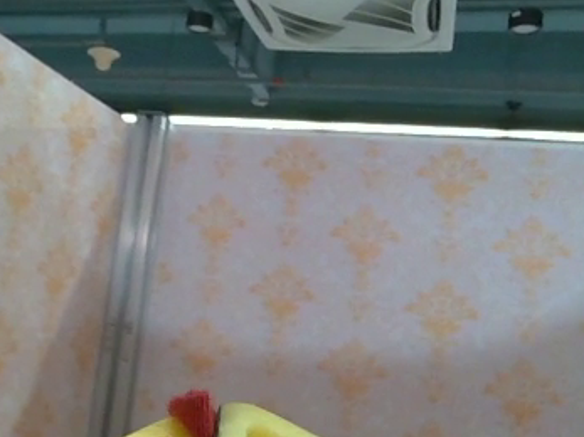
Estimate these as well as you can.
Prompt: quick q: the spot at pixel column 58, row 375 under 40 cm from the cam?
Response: No

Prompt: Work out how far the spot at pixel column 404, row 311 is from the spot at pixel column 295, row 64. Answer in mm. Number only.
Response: 3459

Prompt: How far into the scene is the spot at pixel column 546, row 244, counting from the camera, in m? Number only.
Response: 0.596

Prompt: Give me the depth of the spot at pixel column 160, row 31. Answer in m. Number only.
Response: 4.011

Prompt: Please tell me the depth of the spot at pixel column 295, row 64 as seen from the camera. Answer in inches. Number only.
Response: 154.3

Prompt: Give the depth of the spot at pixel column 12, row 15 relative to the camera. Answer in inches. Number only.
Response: 159.0

